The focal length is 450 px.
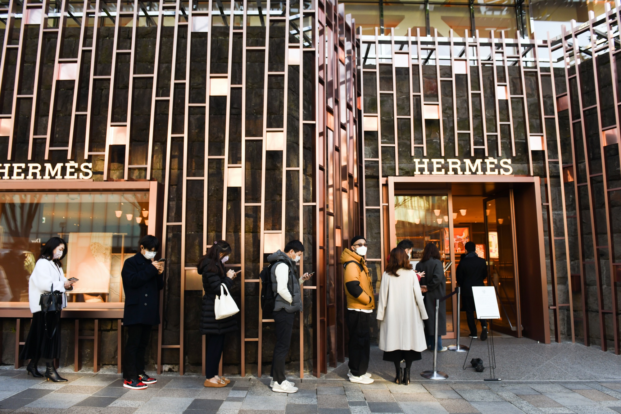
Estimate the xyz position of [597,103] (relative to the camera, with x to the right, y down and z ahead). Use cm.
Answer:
(475, -171, 737)

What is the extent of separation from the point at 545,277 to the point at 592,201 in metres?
1.48

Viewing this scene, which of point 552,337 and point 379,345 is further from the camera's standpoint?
point 552,337

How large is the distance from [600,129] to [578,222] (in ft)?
5.18

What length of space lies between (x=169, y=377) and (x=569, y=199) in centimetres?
702

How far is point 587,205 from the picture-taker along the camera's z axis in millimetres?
7547

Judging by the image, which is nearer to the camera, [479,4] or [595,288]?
[595,288]

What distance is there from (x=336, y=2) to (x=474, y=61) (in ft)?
9.14

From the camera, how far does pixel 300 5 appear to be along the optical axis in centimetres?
654

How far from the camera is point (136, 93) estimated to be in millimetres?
6492

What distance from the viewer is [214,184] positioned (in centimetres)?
612

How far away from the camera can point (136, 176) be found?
629cm

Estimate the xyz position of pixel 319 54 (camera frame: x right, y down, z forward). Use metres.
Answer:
(0.14, -2.25, 6.57)

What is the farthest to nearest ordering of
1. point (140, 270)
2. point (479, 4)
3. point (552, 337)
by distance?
point (479, 4), point (552, 337), point (140, 270)

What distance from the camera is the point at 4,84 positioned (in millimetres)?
6715

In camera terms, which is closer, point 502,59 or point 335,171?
point 335,171

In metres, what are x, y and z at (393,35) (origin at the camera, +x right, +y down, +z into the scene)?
(1.51, -3.11, 8.09)

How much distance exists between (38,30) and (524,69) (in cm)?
814

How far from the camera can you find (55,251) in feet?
18.1

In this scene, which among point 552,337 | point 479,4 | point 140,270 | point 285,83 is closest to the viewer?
point 140,270

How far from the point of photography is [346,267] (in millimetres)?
5539

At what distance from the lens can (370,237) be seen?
7.67 metres

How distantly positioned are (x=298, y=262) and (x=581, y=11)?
9.12 m
